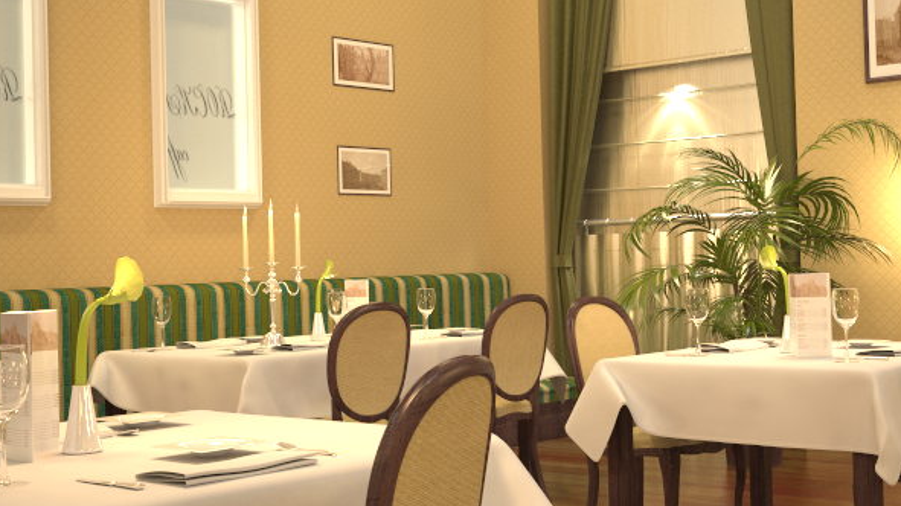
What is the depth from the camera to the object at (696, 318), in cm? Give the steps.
Edges: (703, 282), (696, 354)
Physical span parallel to the image plane ≈ 25.2 cm
Span in pixels = sqrt((703 - 696)^2 + (354 - 282)^2) = 72 px
Focal length ≈ 1350 px
Distance from the camera = focal length * physical span / span in pixels = 1350 * 25.2 / 72 = 472.5 cm
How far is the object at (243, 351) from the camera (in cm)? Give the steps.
Edges: (222, 350), (272, 350)
Physical span parallel to the image plane ≈ 20.3 cm
Span in pixels = 272 - 222 = 50 px
Distance from the camera = focal length * physical span / span in pixels = 1350 * 20.3 / 50 = 548.1 cm
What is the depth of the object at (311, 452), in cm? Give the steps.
Edges: (275, 442), (338, 455)
Physical span parallel to the image plane ≈ 11.9 cm
Span in pixels = sqrt((338 - 275)^2 + (455 - 442)^2) = 64 px
Distance from the camera = focal length * physical span / span in pixels = 1350 * 11.9 / 64 = 251.0 cm
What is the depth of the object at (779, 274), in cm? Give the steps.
Edges: (760, 247), (785, 312)
Physical span parallel to the image plane ≈ 24.6 cm
Span in pixels = sqrt((785 - 760)^2 + (312 - 247)^2) = 70 px
Distance from the camera = focal length * physical span / span in pixels = 1350 * 24.6 / 70 = 474.4 cm
